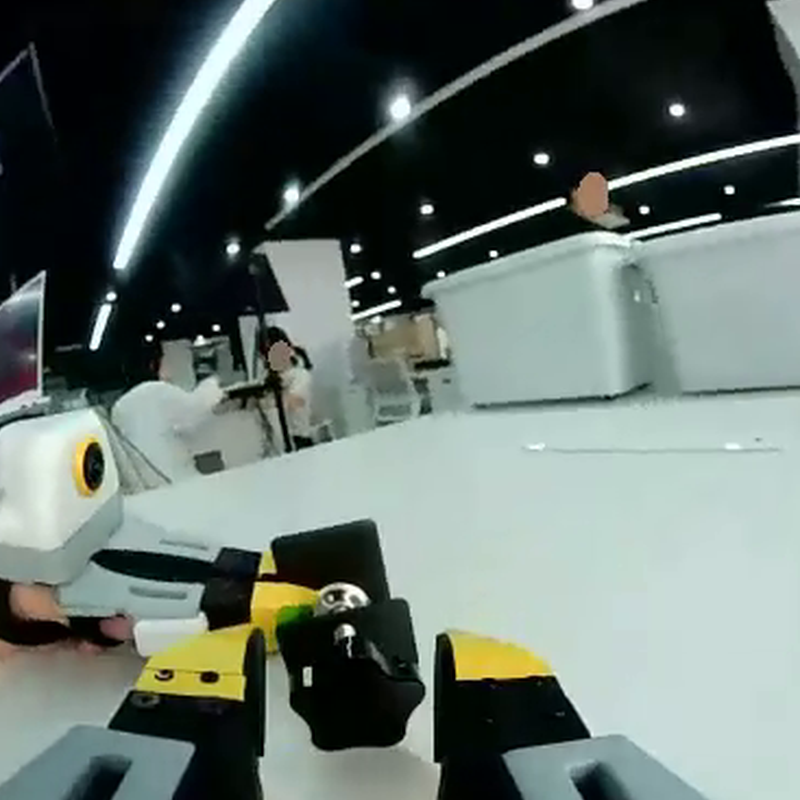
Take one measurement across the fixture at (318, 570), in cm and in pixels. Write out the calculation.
Real size ~ 5.0 cm
Endpoints: (275, 579), (382, 559)
Size in pixels = sqrt((382 - 275)**2 + (579 - 559)**2) = 109 px
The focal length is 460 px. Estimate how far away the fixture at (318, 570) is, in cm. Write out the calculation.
Depth = focal length * real size / size in pixels = 460 * 5.0 / 109 = 21.1 cm
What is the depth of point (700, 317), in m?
0.525
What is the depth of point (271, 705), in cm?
15.4
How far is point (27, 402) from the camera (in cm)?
66.4
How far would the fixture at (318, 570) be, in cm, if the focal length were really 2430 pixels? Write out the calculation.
Depth = focal length * real size / size in pixels = 2430 * 5.0 / 109 = 111.5 cm
